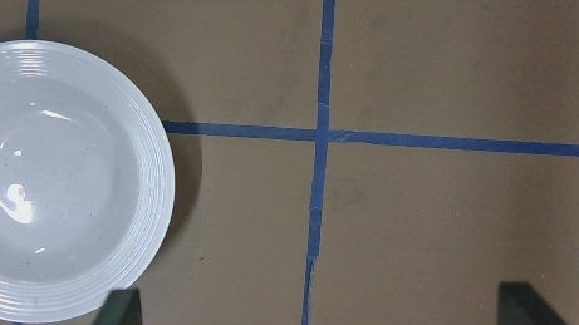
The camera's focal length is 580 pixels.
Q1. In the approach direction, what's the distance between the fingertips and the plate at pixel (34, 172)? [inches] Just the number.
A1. 12.4

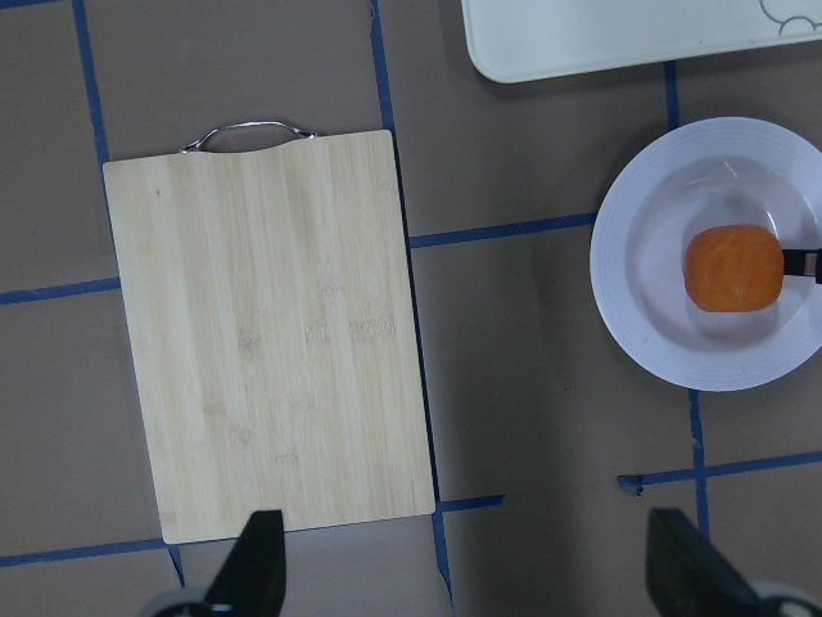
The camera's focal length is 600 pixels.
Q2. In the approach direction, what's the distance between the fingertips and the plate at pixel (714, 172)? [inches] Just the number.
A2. 13.8

